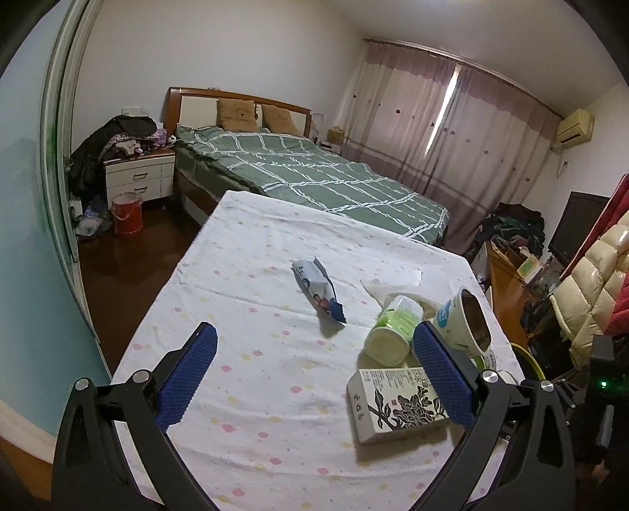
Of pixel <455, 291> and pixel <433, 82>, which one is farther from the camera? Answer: pixel <433, 82>
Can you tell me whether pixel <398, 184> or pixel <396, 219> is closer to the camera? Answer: pixel <396, 219>
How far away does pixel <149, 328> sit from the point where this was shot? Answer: about 0.2 meters
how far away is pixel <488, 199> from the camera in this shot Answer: about 2.4 meters
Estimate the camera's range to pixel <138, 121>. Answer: about 1.2 meters
